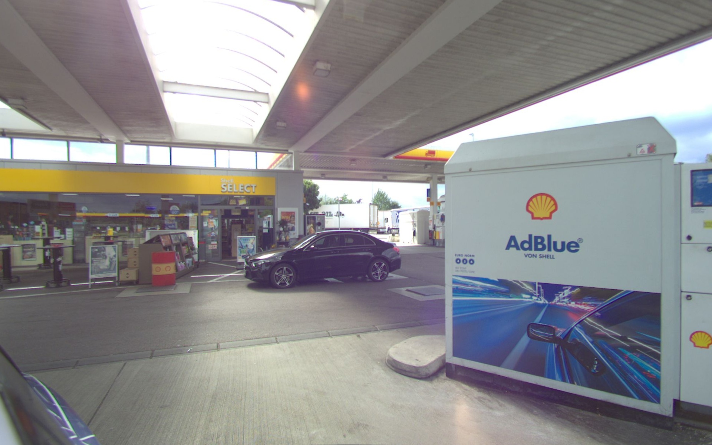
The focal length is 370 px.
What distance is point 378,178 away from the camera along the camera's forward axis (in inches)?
1138

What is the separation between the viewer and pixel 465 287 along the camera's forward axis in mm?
9407

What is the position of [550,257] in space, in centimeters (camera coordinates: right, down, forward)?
(169, 30, 312)

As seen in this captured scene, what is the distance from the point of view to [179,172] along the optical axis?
15.5 metres

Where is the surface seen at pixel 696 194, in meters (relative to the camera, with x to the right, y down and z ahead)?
(2.49, -0.19, 2.66)

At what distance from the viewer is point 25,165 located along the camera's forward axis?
1365cm

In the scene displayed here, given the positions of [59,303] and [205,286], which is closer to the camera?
[59,303]

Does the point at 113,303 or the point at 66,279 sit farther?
the point at 66,279

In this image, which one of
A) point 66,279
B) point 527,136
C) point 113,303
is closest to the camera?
point 527,136

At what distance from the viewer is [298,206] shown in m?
17.3

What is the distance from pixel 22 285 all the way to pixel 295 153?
10.8 metres

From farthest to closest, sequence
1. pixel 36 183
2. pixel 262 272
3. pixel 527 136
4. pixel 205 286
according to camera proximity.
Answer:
pixel 36 183 > pixel 205 286 > pixel 262 272 > pixel 527 136

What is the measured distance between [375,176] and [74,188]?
59.7ft

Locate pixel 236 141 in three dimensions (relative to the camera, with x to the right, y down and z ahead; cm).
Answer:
(-486, -330, 1581)

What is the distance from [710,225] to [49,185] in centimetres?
1785

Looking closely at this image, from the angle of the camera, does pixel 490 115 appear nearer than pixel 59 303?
Yes

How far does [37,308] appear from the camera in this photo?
24.3 ft

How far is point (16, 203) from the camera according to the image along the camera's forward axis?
17.2 meters

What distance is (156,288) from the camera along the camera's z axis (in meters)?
9.73

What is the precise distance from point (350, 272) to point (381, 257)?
1.08 m

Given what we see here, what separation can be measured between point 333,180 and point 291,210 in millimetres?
11974

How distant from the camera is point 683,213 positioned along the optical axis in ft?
8.61

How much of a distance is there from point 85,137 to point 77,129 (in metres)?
1.30
